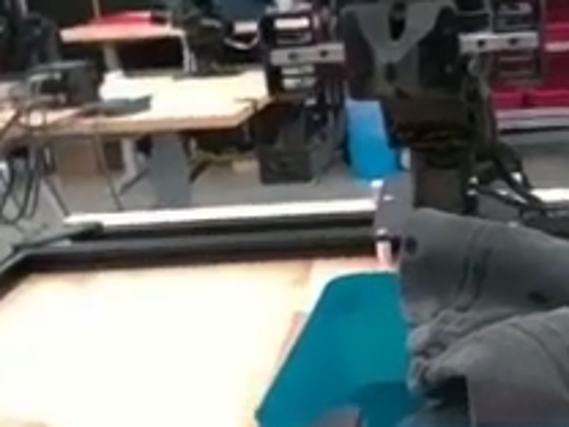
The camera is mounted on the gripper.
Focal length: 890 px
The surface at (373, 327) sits 19.5 in from the camera.
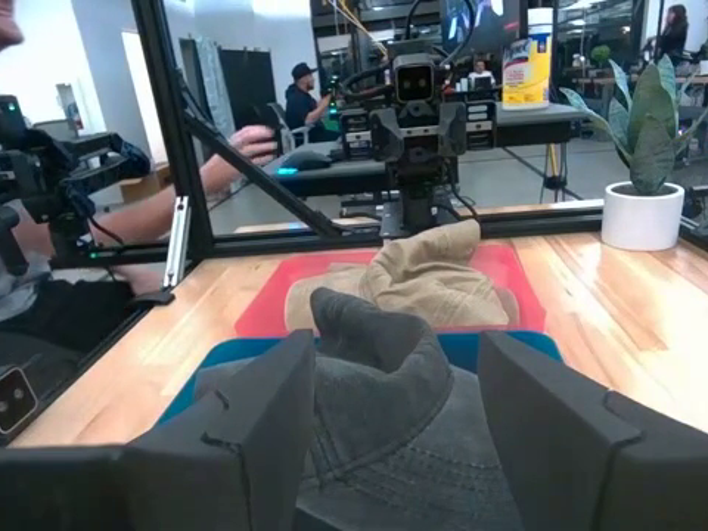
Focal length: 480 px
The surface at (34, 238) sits 31.1 in from the camera.
